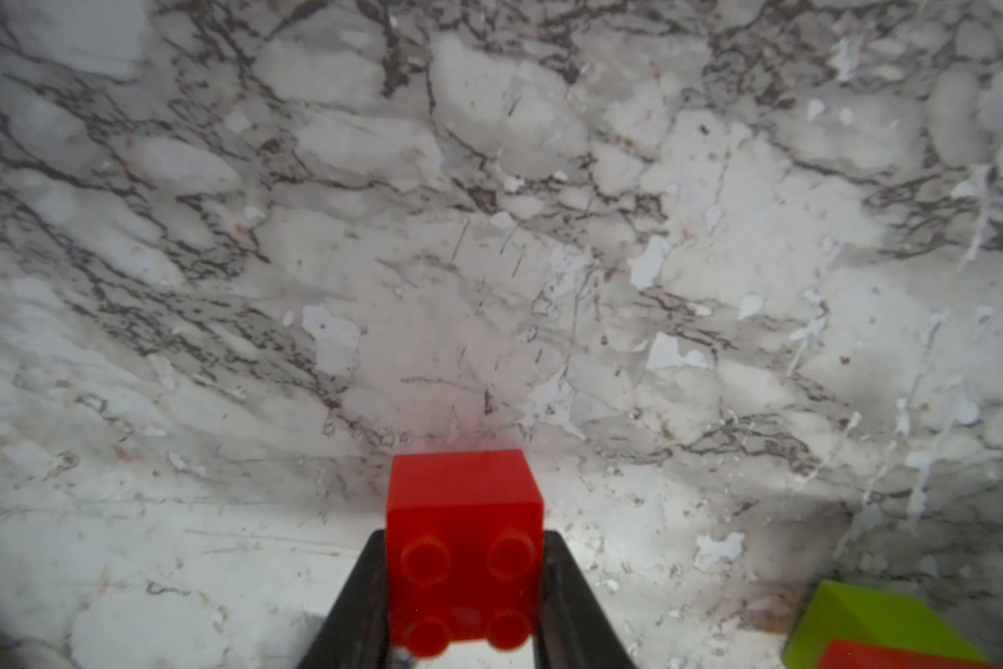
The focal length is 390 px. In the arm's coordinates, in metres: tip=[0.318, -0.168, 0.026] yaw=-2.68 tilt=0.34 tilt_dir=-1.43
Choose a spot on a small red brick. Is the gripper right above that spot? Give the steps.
Small red brick: at (465, 515)
Where the gripper would land: (456, 547)
Offset right in the image ≈ 0.000 m
Offset up in the image ≈ 0.018 m
Image right, in the arm's axes = (cos(yaw), sin(yaw)) = (cos(-2.68), sin(-2.68)) = (-0.895, -0.445)
Image up, in the arm's axes = (-sin(yaw), cos(yaw)) = (0.445, -0.895)
Move = offset right * image right + offset up * image up = 0.000 * (-0.895, -0.445) + 0.018 * (0.445, -0.895) = (0.008, -0.016) m
New position = tip + move = (0.318, -0.168) + (0.008, -0.016) = (0.326, -0.184) m
Distance to move = sqrt(0.008^2 + (-0.016)^2) = 0.018 m
Lined up (within 0.02 m)? 0.018 < 0.02, so yes
